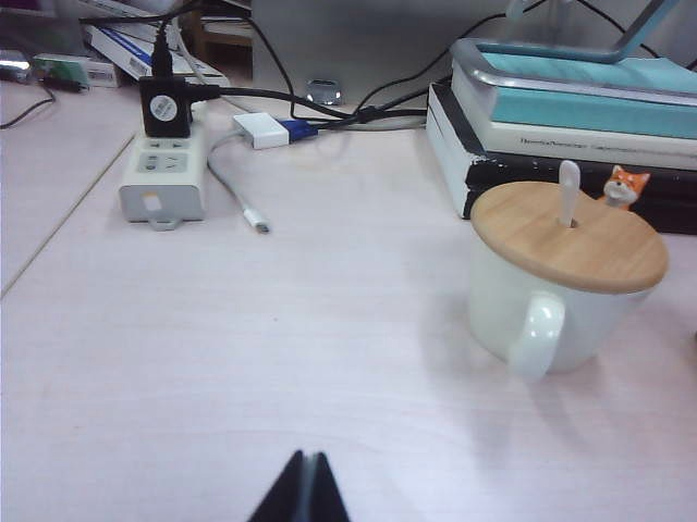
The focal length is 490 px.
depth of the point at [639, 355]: 12.3 inches
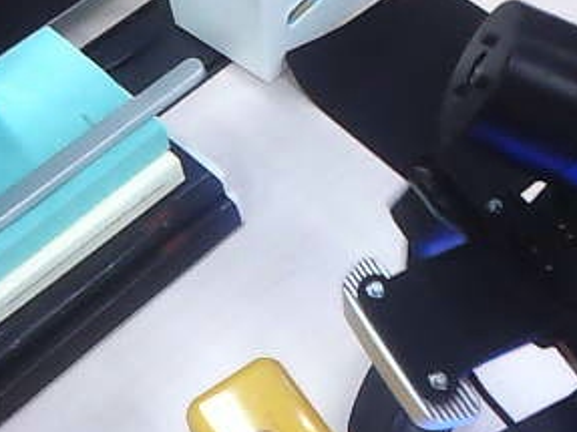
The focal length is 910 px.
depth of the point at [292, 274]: 26.6 inches
